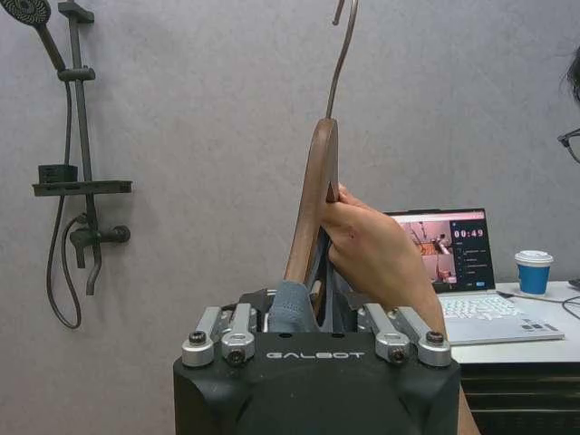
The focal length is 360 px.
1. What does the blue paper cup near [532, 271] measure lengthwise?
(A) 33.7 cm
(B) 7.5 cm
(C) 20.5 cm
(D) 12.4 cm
D
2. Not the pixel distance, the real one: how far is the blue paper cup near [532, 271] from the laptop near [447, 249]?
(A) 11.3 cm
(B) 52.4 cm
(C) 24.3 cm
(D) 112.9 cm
C
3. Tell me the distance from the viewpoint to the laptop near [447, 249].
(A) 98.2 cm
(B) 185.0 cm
A
